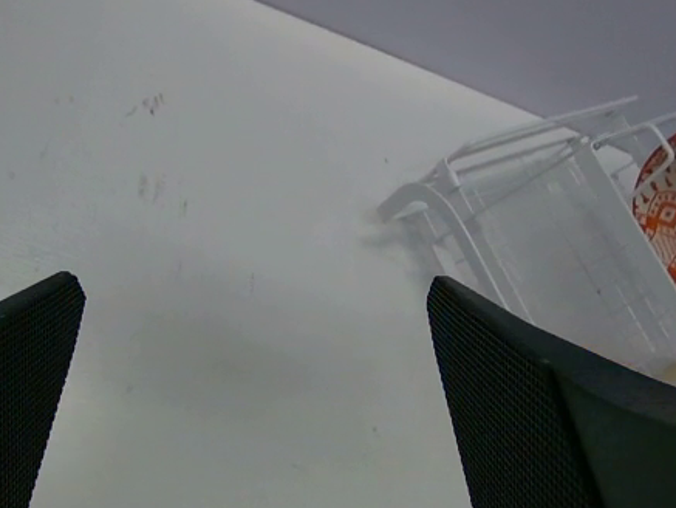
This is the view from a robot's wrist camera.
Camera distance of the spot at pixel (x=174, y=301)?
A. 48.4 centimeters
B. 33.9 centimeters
A.
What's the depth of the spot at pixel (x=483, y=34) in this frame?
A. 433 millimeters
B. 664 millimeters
B.
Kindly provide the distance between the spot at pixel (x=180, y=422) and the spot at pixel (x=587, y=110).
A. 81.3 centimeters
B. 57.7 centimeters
B.
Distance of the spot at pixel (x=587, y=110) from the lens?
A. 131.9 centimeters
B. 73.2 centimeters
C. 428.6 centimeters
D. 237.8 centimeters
B.
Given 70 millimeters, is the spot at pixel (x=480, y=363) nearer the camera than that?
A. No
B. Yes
A.
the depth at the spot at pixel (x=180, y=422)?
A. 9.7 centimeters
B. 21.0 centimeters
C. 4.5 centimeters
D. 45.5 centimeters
D.
